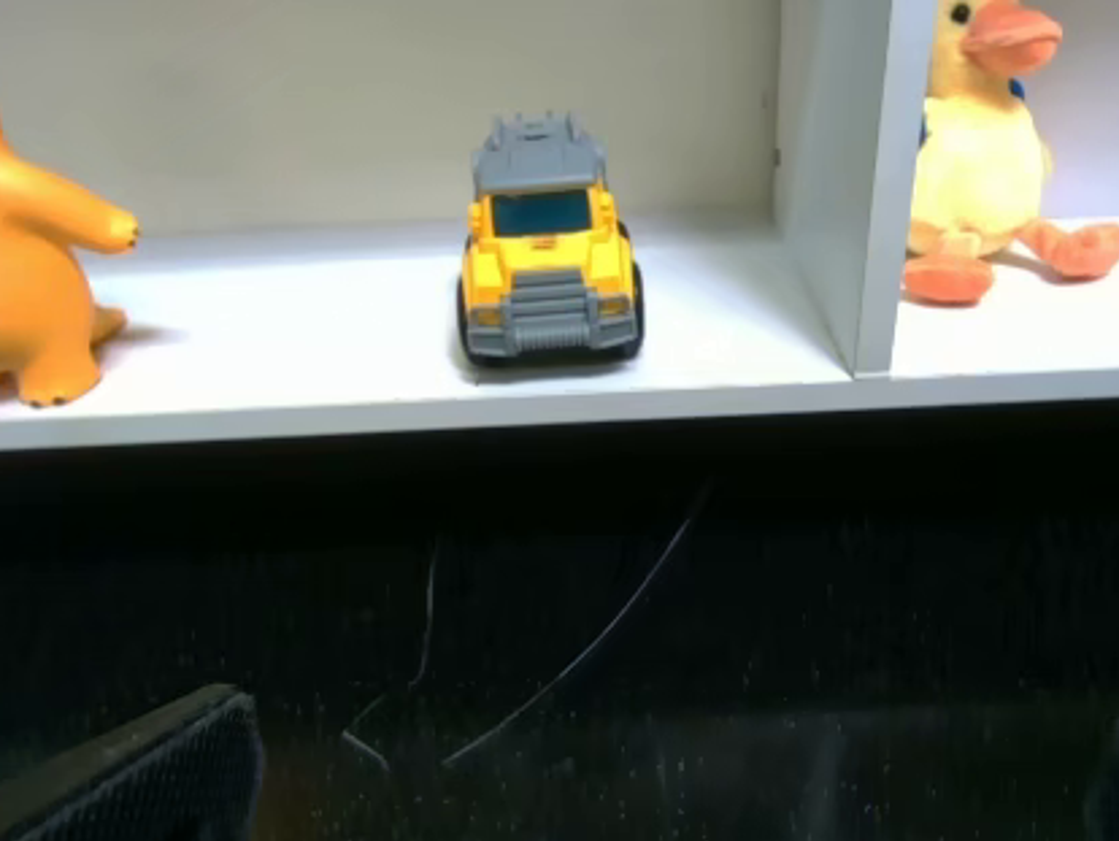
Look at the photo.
> Let's figure out how wide the toy car at pixel (552,293) is. Spell it out.
Five centimetres
> Estimate depth: the toy car at pixel (552,293). Spell it out.
Twenty-seven centimetres
